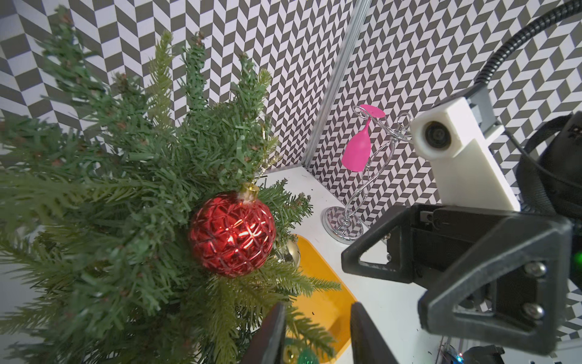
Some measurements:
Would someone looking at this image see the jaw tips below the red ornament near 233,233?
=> yes
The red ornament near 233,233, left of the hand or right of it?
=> left
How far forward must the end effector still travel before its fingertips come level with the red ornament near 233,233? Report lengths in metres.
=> around 0.034 m
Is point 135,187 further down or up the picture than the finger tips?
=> up
